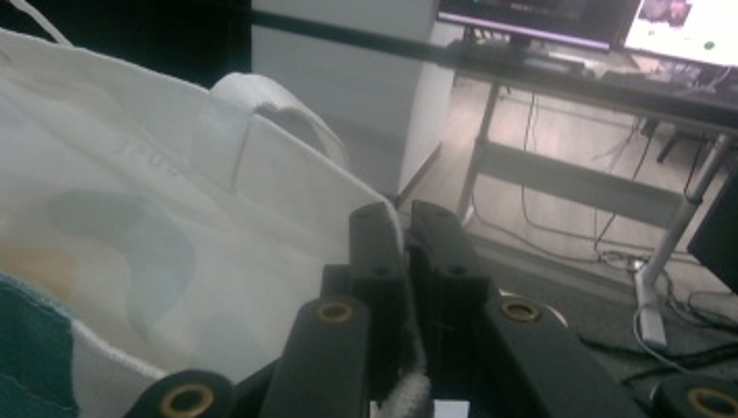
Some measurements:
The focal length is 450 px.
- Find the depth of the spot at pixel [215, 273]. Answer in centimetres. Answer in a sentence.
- The spot at pixel [215, 273] appears at a camera distance of 18.6 centimetres.
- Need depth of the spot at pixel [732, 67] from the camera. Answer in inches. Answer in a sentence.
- The spot at pixel [732, 67] lies at roughly 49.1 inches from the camera.
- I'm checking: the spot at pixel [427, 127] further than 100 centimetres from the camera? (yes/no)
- Yes.
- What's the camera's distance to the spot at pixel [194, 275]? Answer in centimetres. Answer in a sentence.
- The estimated depth of the spot at pixel [194, 275] from the camera is 18.7 centimetres.
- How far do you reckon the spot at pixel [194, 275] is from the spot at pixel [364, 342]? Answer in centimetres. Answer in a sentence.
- As the crow flies, the spot at pixel [194, 275] to the spot at pixel [364, 342] is 14.4 centimetres.
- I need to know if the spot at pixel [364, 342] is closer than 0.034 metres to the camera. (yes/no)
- No.
